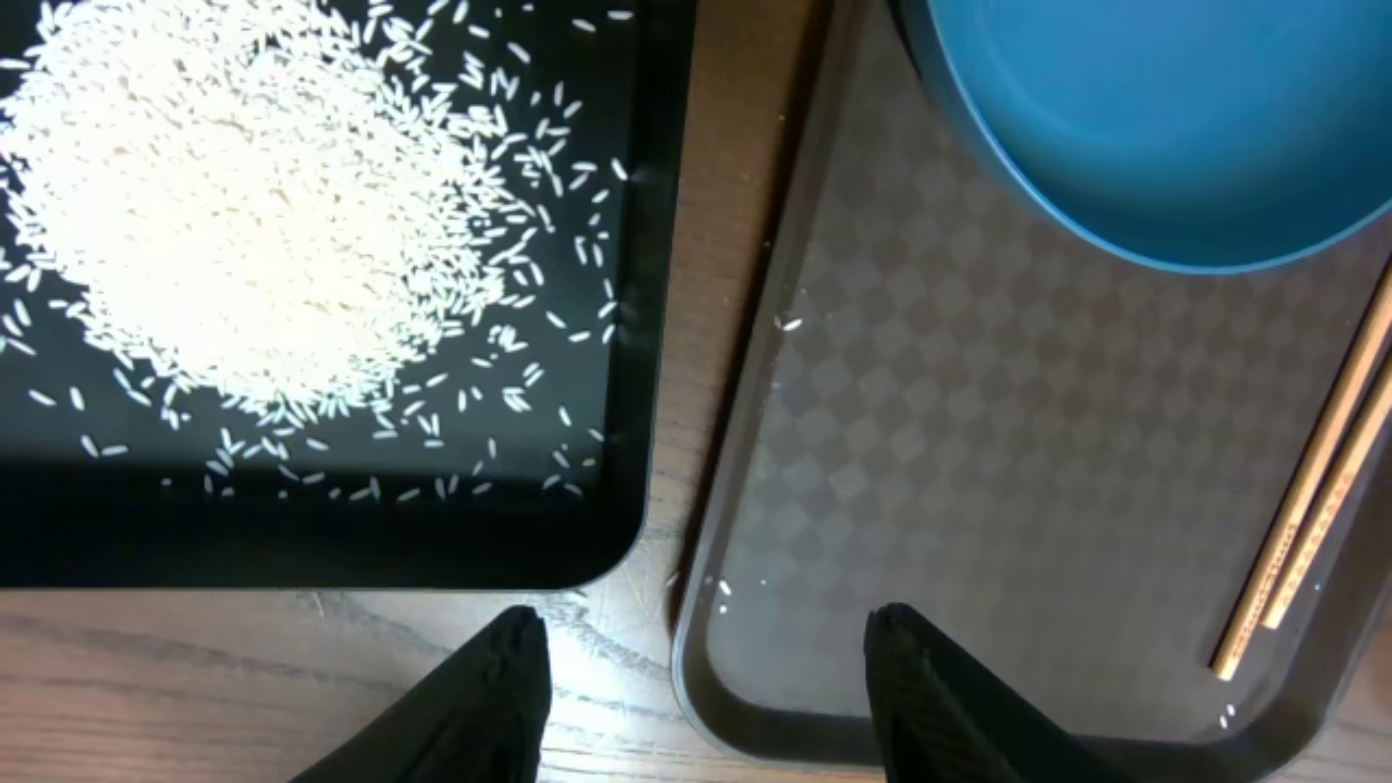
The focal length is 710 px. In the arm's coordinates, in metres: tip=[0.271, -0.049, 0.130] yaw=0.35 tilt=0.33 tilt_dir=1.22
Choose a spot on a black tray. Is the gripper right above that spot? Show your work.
Black tray: pixel (103, 529)
Going straight down, the gripper lands at: (606, 412)
Error right in the picture: about -0.145 m
Error up in the picture: about -0.028 m
Picture right, in the arm's axes = (cos(yaw), sin(yaw)) = (cos(0.35), sin(0.35)) = (0.939, 0.343)
Picture up, in the arm's axes = (-sin(yaw), cos(yaw)) = (-0.343, 0.939)
Move = error right * picture right + error up * picture up = -0.145 * (0.939, 0.343) + (-0.028) * (-0.343, 0.939) = (-0.127, -0.076) m
New position = tip + move = (0.271, -0.049) + (-0.127, -0.076) = (0.144, -0.125) m
Length of the move = sqrt((-0.127)^2 + (-0.076)^2) = 0.148 m
Lined up (within 0.02 m)? 0.148 >= 0.02, so no
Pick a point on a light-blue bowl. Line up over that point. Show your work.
Light-blue bowl: pixel (1182, 118)
Going straight down, the gripper lands at: (606, 412)
Error right in the picture: about 0.197 m
Error up in the picture: about 0.096 m
Picture right, in the arm's axes = (cos(yaw), sin(yaw)) = (cos(0.35), sin(0.35)) = (0.939, 0.343)
Picture up, in the arm's axes = (-sin(yaw), cos(yaw)) = (-0.343, 0.939)
Move = error right * picture right + error up * picture up = 0.197 * (0.939, 0.343) + 0.096 * (-0.343, 0.939) = (0.152, 0.158) m
New position = tip + move = (0.271, -0.049) + (0.152, 0.158) = (0.423, 0.109) m
Length of the move = sqrt(0.152^2 + 0.158^2) = 0.219 m
Lined up already (within 0.02 m)? 0.219 >= 0.02, so no
